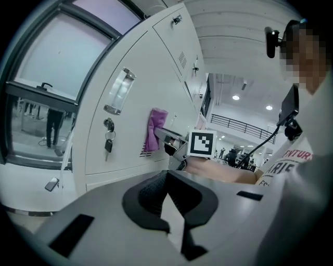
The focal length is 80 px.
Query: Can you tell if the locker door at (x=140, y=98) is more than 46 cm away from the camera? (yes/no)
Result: no
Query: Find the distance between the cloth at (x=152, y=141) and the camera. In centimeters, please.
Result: roughly 25.4 cm
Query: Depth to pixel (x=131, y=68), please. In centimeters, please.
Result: roughly 14.9 cm
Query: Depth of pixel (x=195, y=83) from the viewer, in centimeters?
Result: roughly 51.1 cm
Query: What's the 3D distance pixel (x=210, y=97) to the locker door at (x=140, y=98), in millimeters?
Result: roughly 7043 mm
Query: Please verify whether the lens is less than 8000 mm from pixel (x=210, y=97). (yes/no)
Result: yes
